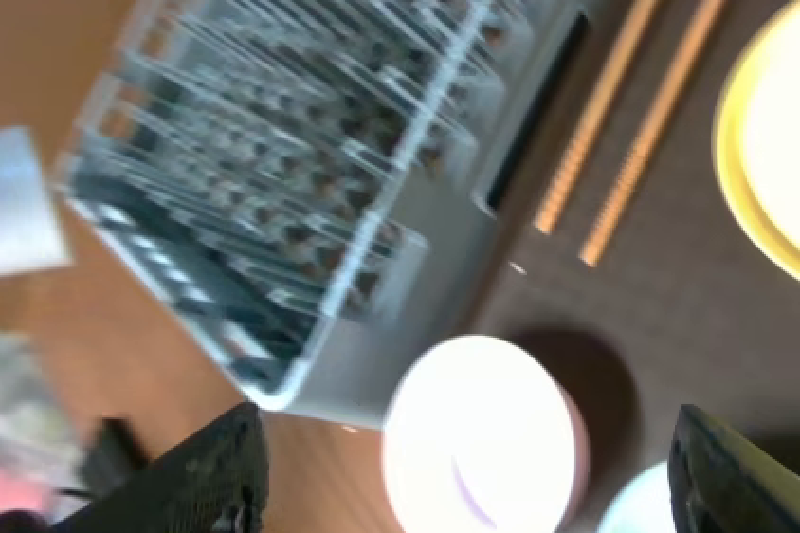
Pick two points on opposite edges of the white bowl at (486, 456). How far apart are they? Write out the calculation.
Actual size ≈ 12.1 cm
Edges: (396, 390), (562, 521)
Size in pixels = √((562 - 396)² + (521 - 390)²) = 211 px
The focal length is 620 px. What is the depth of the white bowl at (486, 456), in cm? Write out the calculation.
Depth = focal length × actual size / size in pixels = 620 × 12.1 / 211 = 35.6 cm
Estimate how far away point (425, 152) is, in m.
0.36
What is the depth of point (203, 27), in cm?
69.7
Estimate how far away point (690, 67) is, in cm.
37.1
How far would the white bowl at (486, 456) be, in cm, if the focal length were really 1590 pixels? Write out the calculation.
Depth = focal length × actual size / size in pixels = 1590 × 12.1 / 211 = 91.2 cm
